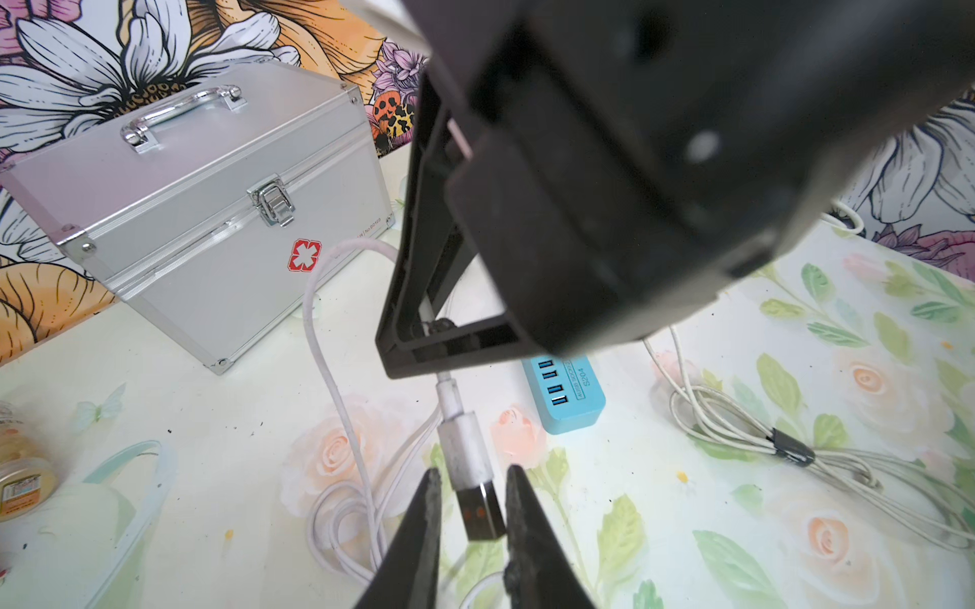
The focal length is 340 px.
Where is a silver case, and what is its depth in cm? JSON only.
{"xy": [154, 216], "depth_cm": 24.2}
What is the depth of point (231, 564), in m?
0.25
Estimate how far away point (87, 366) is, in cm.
35.1
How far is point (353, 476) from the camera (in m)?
0.28
